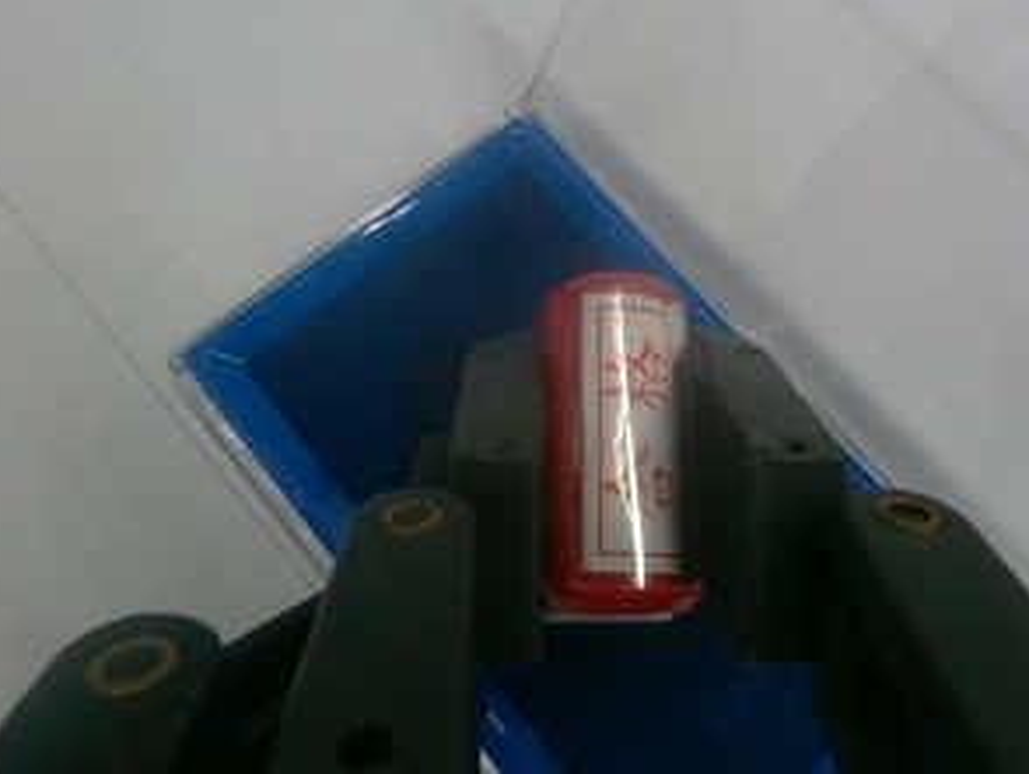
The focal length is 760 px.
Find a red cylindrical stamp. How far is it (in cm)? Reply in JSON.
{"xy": [614, 372], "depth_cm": 8.8}
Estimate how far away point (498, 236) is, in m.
0.149
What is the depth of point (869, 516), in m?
0.069
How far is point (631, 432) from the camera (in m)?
0.086
